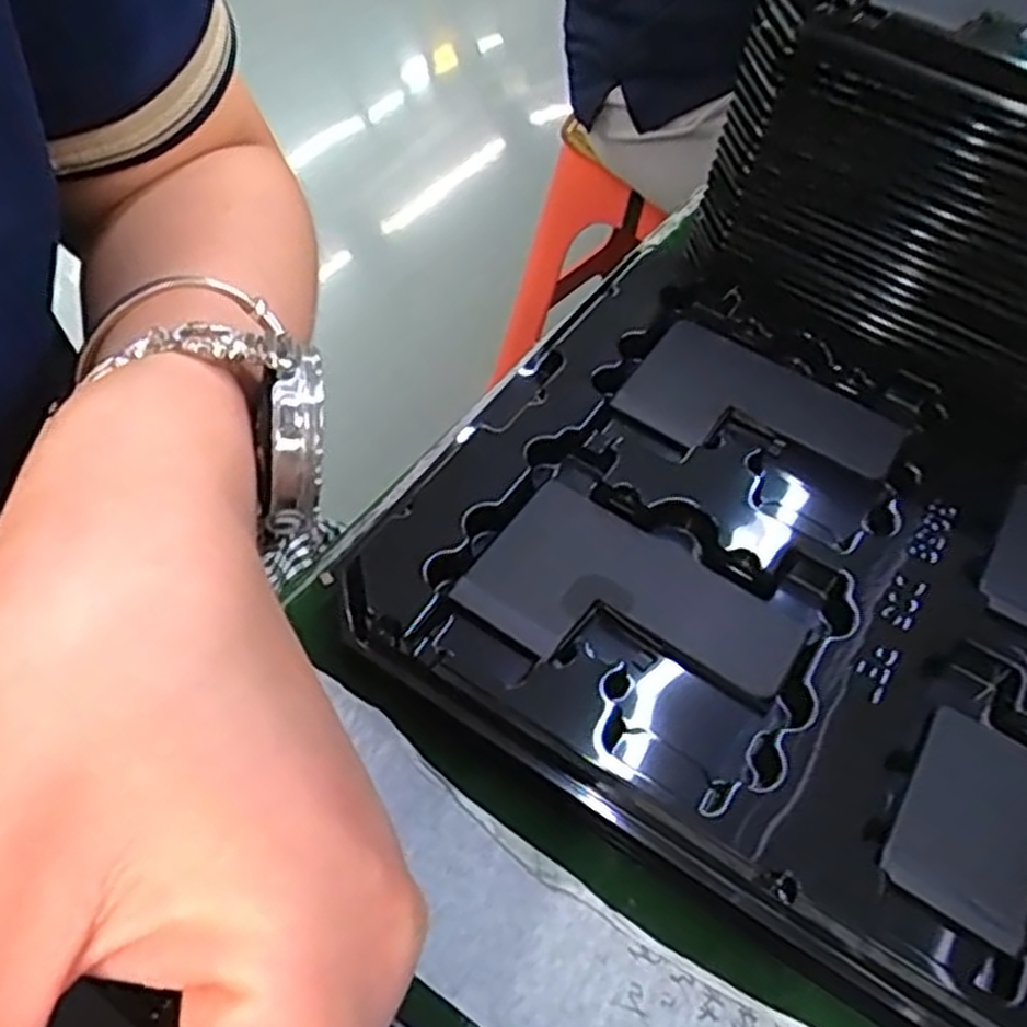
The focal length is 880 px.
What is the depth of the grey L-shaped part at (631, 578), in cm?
26.6
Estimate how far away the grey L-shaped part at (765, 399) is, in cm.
32.0
